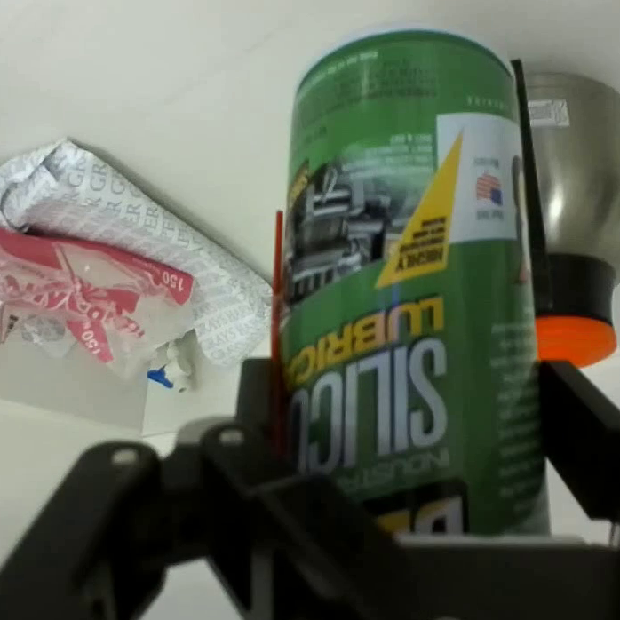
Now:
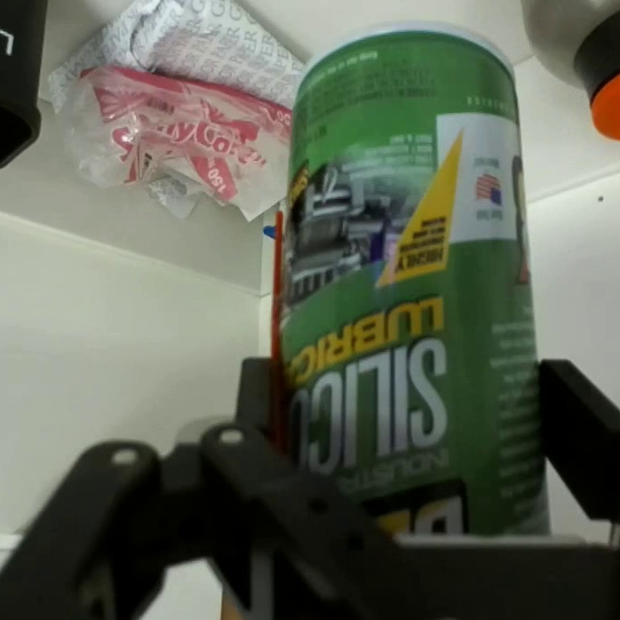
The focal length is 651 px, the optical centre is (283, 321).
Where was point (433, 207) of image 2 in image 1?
moved
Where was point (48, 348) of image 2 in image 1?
out of view
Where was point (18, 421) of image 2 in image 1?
out of view
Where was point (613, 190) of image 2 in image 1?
hidden
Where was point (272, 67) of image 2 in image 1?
[156, 237]
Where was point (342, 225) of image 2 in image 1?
moved
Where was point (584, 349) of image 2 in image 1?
hidden
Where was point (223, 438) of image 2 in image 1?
on the gripper
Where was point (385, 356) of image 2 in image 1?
moved
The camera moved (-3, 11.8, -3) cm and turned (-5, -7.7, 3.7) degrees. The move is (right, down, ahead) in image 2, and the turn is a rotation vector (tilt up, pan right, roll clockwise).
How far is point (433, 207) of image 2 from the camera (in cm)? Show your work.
In image 1: it moved, so can't triangulate
Depth: about 14.6 cm
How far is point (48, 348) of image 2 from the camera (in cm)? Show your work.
In image 1: out of view, so can't triangulate
Depth: about 68.8 cm
